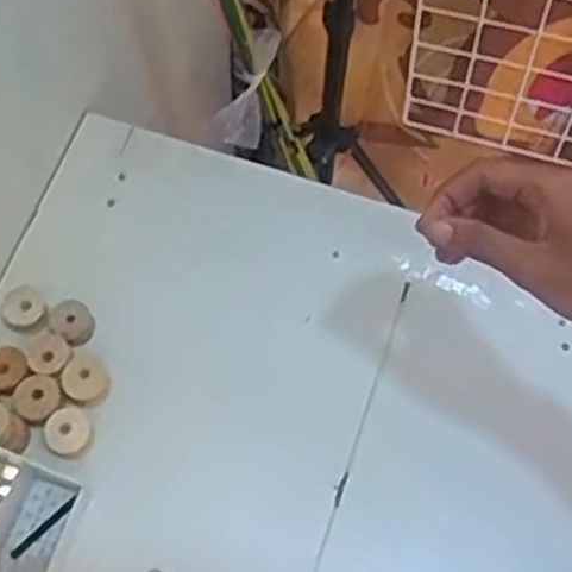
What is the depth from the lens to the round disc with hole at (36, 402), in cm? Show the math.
Opposite edges: (18, 415), (56, 378)
Physical span across the line of sight ≈ 3.9 cm
Span in the image = √((56 - 18)² + (415 - 378)²) = 53 px
Focal length ≈ 930 px
Depth = focal length · physical span / span in the image = 930 · 3.9 / 53 = 68.4 cm
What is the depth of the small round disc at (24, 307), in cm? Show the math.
Opposite edges: (0, 307), (48, 307)
Physical span across the line of sight ≈ 3.7 cm
Span in the image = 48 - 0 = 48 px
Depth = focal length · physical span / span in the image = 930 · 3.7 / 48 = 71.7 cm
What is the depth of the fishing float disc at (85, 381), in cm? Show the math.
Opposite edges: (100, 357), (72, 401)
Physical span across the line of sight ≈ 3.9 cm
Span in the image = √((100 - 72)² + (401 - 357)²) = 52 px
Depth = focal length · physical span / span in the image = 930 · 3.9 / 52 = 69.8 cm
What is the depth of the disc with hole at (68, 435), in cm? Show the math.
Opposite edges: (68, 405), (68, 458)
Physical span across the line of sight ≈ 3.9 cm
Span in the image = 458 - 405 = 53 px
Depth = focal length · physical span / span in the image = 930 · 3.9 / 53 = 68.4 cm
